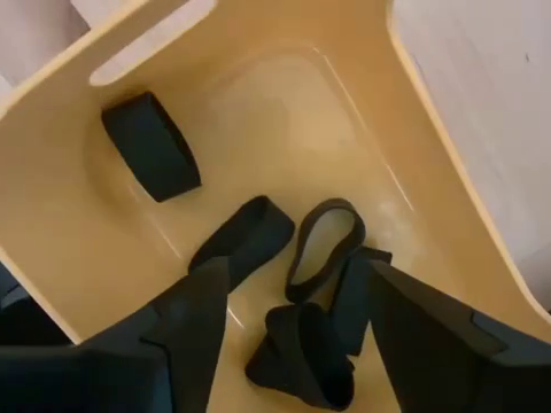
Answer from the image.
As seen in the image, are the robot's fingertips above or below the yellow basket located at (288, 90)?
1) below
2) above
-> 1
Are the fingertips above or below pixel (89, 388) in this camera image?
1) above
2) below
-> 1
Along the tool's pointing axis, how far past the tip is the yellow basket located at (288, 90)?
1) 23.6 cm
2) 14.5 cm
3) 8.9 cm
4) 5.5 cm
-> 3
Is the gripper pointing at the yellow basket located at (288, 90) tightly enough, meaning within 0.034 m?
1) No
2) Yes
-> 1
